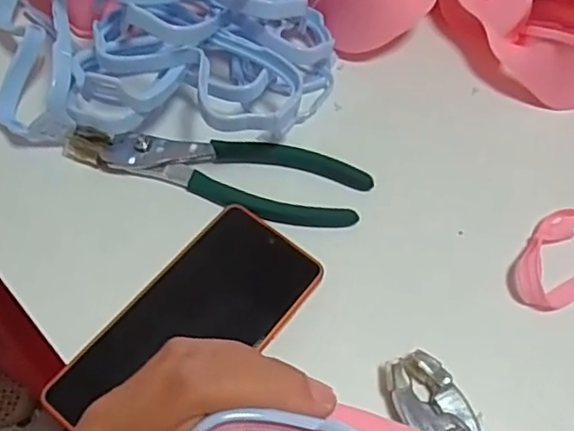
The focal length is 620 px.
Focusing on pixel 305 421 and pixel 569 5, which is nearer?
pixel 305 421

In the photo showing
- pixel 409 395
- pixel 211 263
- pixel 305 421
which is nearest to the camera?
pixel 305 421

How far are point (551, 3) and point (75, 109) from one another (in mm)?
372

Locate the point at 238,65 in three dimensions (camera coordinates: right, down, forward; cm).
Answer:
(-3.7, -11.4, 46.9)

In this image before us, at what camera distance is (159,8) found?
0.437m

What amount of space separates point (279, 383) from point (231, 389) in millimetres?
17

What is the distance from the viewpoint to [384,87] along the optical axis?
474 mm

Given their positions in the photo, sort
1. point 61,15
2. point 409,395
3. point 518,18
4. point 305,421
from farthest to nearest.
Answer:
point 518,18
point 61,15
point 409,395
point 305,421

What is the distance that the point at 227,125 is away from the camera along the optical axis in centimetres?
38.8

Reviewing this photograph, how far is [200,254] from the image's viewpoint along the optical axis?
1.250ft

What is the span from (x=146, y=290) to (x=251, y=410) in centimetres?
18.5

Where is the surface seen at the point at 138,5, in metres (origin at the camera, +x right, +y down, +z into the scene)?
(-0.099, -0.139, 0.409)

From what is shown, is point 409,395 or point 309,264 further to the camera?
point 309,264

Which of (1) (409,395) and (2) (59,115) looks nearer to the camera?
(1) (409,395)

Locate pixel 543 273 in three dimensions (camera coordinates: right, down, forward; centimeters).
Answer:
(16.4, 3.7, 39.6)

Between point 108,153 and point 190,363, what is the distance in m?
0.267

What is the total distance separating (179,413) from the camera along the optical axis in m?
0.190

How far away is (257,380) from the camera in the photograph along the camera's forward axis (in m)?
0.200

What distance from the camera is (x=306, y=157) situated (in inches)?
16.74

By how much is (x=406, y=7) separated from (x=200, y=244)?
246 mm

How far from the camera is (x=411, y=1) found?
18.80 inches

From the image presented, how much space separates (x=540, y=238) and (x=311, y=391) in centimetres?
25.5

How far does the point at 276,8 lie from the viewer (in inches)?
16.74
